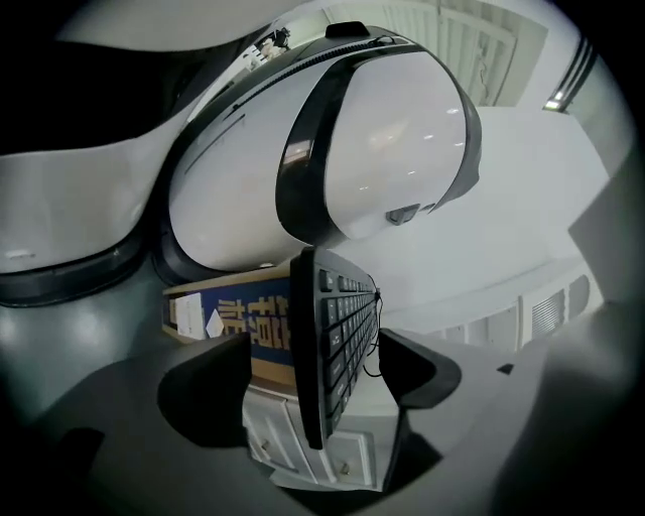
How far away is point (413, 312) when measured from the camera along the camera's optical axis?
649 millimetres

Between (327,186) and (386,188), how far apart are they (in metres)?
0.117

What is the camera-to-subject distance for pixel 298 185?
0.249 m

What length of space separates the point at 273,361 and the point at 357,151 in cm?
32.9

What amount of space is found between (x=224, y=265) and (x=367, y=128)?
18.85 inches

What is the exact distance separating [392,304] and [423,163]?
0.647 m

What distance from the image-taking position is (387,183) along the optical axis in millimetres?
256

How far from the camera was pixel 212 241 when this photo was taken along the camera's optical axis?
0.329 meters

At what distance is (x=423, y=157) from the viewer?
211 millimetres

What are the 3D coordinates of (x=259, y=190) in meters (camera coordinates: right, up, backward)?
(-0.110, 0.121, -0.252)

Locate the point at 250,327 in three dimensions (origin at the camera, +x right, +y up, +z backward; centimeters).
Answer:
(-9.6, -9.5, -18.7)

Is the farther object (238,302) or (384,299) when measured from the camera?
(384,299)

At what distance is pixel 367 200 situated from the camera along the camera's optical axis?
28.5cm

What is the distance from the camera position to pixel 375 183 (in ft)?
0.835

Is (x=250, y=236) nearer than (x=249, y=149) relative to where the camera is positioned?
No

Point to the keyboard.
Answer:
[334,344]

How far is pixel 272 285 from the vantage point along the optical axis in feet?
0.611

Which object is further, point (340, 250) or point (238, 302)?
point (340, 250)
